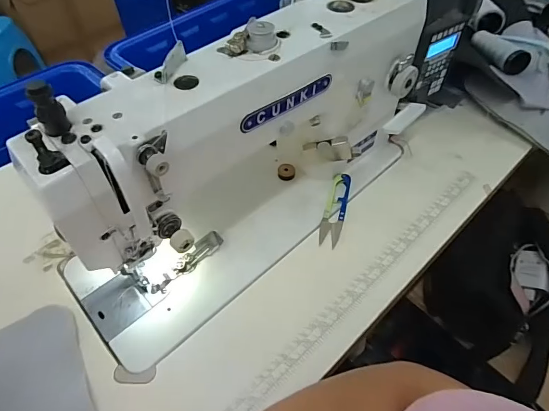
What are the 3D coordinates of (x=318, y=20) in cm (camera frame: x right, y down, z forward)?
(4.4, -18.8, 38.2)

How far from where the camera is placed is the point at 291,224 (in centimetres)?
49.3

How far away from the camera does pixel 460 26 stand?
1.575 feet

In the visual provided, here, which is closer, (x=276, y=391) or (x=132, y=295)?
(x=276, y=391)

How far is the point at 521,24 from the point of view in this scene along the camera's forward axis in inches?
27.65

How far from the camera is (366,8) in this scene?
399mm

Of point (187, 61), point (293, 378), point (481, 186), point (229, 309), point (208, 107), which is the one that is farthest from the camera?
point (481, 186)

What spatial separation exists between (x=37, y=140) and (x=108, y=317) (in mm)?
238

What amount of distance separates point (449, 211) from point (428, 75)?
18.3cm

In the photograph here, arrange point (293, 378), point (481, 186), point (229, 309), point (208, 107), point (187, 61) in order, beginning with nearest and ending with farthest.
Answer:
point (208, 107)
point (187, 61)
point (293, 378)
point (229, 309)
point (481, 186)

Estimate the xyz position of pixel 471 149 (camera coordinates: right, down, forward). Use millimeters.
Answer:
(292, -84, 578)

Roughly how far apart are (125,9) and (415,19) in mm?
1844

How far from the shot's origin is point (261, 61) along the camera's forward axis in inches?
13.26

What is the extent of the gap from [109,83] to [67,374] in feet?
0.91

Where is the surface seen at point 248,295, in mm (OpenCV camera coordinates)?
(-29, 99, 422)

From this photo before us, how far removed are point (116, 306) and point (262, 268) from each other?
16.8cm

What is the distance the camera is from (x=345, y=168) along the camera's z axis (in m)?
0.54

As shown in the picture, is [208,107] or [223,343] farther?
[223,343]

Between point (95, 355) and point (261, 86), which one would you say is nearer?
point (261, 86)

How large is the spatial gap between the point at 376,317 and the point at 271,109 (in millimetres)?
244

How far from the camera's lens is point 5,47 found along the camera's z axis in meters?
1.43

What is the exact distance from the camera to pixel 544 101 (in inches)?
22.77

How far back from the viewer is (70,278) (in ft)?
1.45
